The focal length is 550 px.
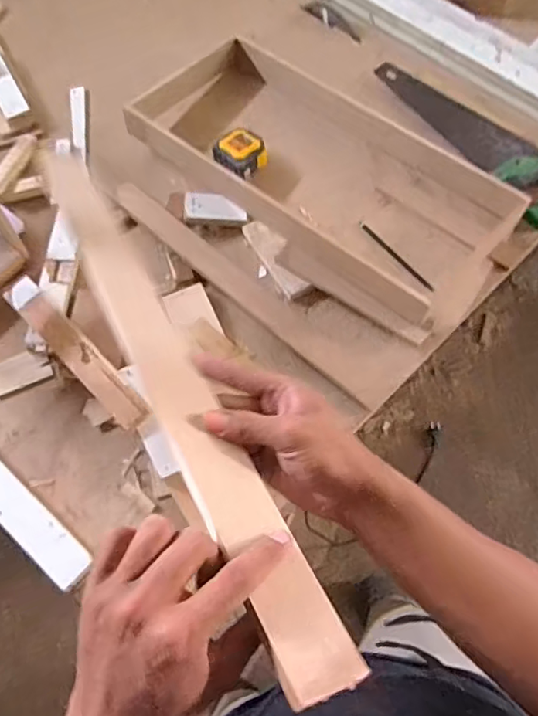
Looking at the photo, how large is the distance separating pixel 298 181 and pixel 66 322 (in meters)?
0.45

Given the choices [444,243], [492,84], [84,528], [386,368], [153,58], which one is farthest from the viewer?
[153,58]

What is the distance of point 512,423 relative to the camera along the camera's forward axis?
155.4 centimetres

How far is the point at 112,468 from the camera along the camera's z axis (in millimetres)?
753

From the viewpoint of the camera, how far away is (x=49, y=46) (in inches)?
44.71

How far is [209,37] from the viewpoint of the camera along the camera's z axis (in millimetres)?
1141

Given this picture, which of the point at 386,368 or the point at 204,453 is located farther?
the point at 386,368

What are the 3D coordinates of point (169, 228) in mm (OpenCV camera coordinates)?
(-160, -205, 905)

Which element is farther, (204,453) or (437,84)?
(437,84)

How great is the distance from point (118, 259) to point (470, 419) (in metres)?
1.31

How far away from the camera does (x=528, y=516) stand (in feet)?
4.84

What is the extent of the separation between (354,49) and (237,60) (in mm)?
219

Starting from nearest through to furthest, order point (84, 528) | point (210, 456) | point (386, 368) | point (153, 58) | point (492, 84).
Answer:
point (210, 456)
point (84, 528)
point (386, 368)
point (492, 84)
point (153, 58)

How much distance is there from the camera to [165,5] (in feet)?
3.88

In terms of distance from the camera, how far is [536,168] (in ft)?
3.03

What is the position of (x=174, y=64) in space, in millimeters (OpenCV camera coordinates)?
(-185, -561, 1121)

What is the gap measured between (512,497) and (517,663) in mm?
1240

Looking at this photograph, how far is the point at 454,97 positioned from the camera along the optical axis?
1.03 m

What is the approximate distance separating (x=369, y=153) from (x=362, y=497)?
2.507 ft

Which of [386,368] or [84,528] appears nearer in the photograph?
[84,528]

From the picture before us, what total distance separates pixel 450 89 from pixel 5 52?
83.4 centimetres

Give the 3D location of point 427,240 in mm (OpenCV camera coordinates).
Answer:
(251, -183, 914)

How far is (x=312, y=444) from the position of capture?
0.37 metres
